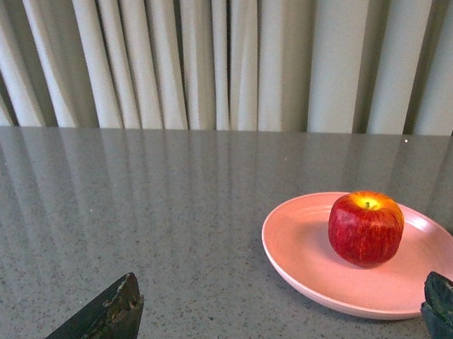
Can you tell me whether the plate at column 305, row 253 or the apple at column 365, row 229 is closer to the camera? That would be the apple.
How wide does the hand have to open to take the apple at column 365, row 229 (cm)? It measures about 6.7 cm.
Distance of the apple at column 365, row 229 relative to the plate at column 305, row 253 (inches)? Estimated: 3.0 in.
